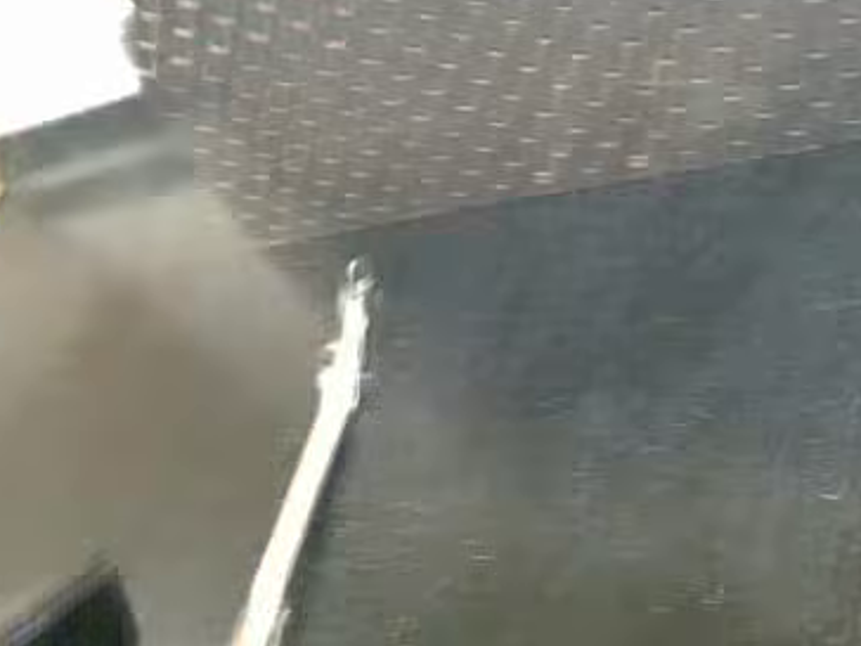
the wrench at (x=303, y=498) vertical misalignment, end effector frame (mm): 155 down
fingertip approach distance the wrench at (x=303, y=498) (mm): 201
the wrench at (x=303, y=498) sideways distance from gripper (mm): 94 left
